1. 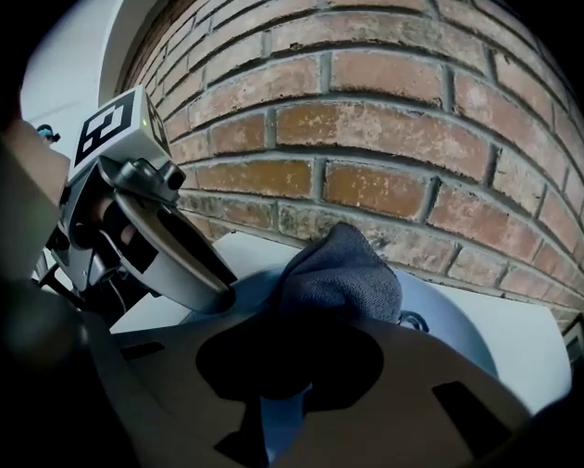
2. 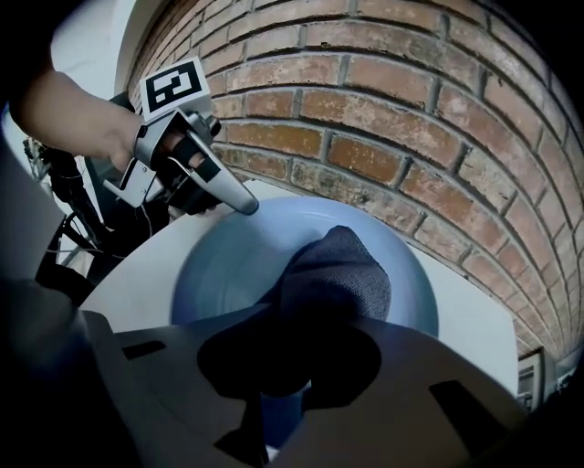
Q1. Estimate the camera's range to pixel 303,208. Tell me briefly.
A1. Depth: 19.1 cm.

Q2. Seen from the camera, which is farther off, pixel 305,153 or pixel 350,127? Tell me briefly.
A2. That would be pixel 305,153.

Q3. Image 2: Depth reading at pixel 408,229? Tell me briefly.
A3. Around 19.3 cm.

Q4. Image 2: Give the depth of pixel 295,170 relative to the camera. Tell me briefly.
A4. The depth is 24.5 cm.

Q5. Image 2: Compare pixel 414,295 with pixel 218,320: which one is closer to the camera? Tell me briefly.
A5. Going with pixel 218,320.

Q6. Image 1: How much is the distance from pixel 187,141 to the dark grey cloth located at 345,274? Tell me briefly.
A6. I'd say 33.6 cm.

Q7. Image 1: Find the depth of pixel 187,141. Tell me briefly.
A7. Estimated at 20.7 cm.

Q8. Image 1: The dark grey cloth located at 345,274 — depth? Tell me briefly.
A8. That's 8.8 cm.

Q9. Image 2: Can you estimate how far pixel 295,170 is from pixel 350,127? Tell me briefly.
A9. My estimate is 12.1 cm.

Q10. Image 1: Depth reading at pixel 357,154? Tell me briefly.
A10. Roughly 12.0 cm from the viewpoint.

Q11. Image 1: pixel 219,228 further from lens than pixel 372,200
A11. Yes.

